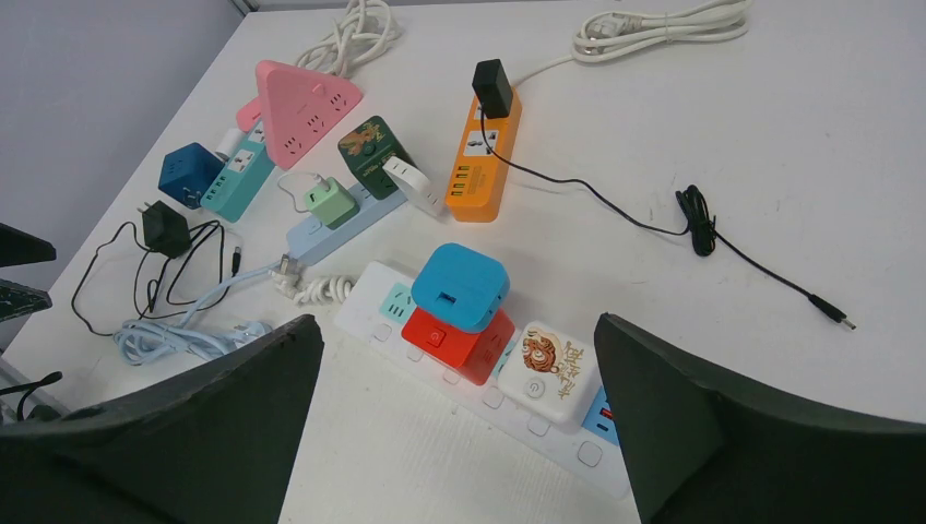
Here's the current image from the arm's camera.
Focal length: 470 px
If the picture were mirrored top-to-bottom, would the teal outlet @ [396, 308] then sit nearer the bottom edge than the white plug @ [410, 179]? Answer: no
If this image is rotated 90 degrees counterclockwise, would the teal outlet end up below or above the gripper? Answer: below
